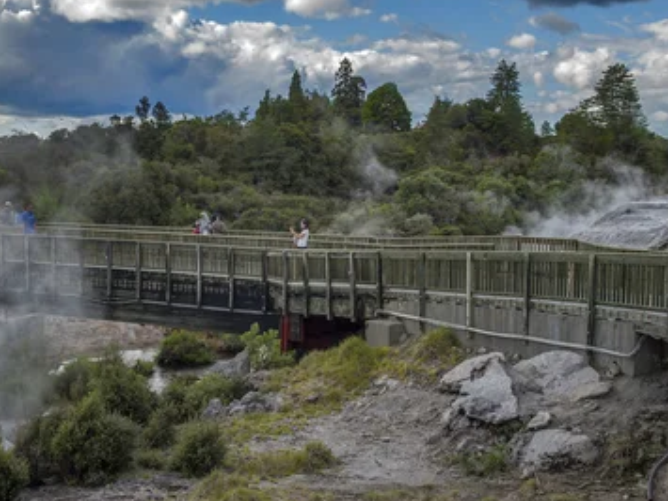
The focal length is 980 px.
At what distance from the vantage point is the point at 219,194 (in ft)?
255

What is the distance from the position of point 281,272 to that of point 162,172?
52182mm

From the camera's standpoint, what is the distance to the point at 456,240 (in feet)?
90.6

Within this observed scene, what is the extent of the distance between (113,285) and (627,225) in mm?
19888

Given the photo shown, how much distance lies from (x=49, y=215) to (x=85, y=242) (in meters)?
40.4

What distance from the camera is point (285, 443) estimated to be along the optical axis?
19.0 metres

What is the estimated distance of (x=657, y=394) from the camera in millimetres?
15880

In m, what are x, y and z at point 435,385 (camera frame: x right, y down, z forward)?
(2.01, 2.68, 19.74)

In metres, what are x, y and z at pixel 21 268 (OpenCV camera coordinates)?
(-9.68, 0.55, 29.84)

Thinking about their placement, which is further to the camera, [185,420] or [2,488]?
[185,420]

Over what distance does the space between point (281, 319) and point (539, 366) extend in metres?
7.78

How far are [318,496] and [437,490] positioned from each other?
1.86m

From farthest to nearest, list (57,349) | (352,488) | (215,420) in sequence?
(57,349), (215,420), (352,488)

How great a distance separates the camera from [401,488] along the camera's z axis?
618 inches

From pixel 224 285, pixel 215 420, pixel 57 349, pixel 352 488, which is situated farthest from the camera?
pixel 57 349

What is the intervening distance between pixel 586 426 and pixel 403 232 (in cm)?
4344

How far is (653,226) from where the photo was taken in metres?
35.9

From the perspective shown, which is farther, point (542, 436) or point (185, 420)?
point (185, 420)

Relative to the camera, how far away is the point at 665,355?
1512 centimetres

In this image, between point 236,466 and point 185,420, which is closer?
point 236,466

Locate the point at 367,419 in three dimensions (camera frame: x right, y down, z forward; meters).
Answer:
(0.67, 3.36, 19.68)

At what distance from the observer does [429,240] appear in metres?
27.4

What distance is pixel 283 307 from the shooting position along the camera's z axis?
2421cm
